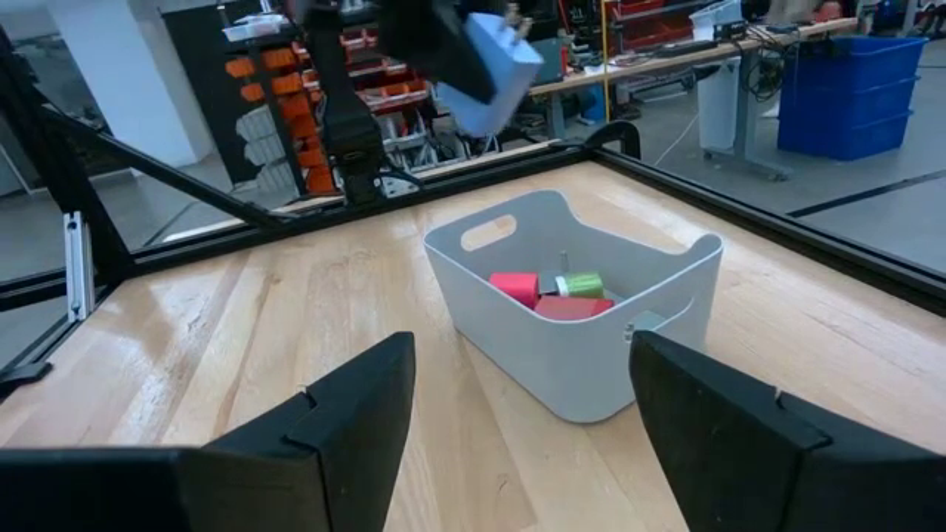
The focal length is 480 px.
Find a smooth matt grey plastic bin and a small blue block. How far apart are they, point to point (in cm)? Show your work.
Smooth matt grey plastic bin: pixel (563, 356), depth ~ 25.8 cm
Small blue block: pixel (510, 58), depth ~ 26.5 cm
Gap across the image ~ 16.7 cm
Depth gap = 26.5 - 25.8 = 0.7 cm
Straight-line distance = sqrt(gap across the image**2 + depth gap**2) = sqrt(16.7**2 + 0.7**2) = 16.7 cm
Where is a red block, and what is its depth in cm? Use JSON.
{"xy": [518, 282], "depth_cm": 39.0}
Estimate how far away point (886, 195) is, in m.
2.344
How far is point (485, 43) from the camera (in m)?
0.273
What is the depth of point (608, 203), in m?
0.599
